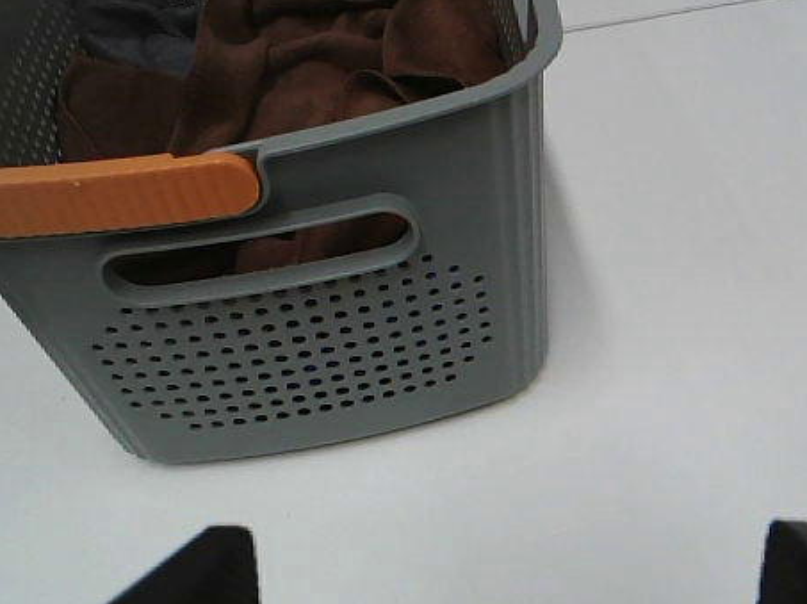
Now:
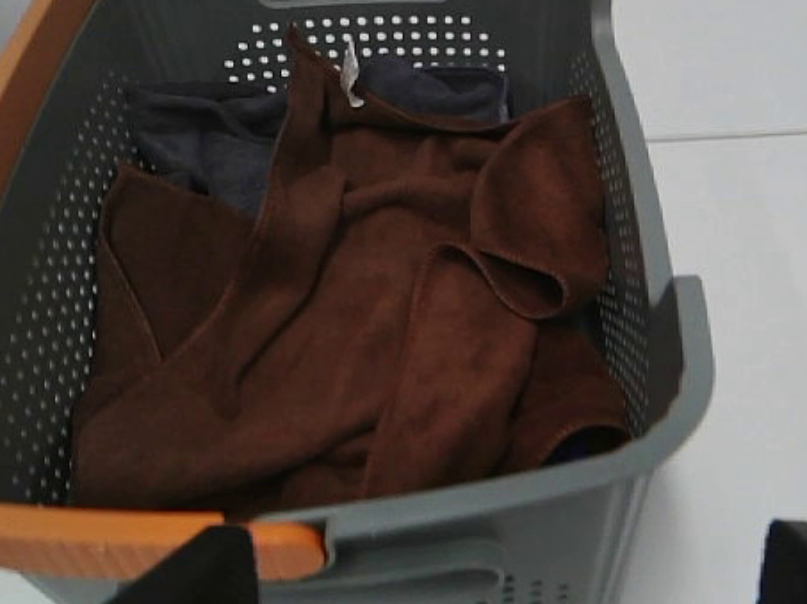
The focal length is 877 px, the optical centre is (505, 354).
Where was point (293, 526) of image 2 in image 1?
[230, 154]
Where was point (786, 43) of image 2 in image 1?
out of view
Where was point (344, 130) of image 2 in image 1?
[267, 22]
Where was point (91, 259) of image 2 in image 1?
[54, 126]
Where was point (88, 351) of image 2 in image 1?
hidden
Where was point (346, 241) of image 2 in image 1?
[275, 85]
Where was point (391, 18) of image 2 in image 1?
out of view
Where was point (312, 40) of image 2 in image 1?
out of view
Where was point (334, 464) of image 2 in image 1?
hidden
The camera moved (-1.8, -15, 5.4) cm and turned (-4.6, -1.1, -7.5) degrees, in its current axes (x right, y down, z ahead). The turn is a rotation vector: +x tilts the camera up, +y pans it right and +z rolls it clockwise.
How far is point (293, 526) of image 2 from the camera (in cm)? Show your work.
Match in image 1: (230, 154)
Lens distortion: small
Without the rotation = (230, 154) rotated by (4.6, 1.1, 7.5) degrees = (276, 46)
Shift in y = 46 − 526 = -480 px
Pixels from centre = 46 − 354 = -308 px
Depth = (focal length × move down − pixels from centre × move ahead) ÷ shift = (877 × (-15) − (-308) × 5.4) ÷ (-480) = (-13155 − (-1663.2)) ÷ (-480) = -11491.8 ÷ (-480) = 23.9 cm
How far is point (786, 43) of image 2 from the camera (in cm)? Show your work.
Match in image 1: out of view, so can't triangulate
Depth by eye ≈ 70.0 cm
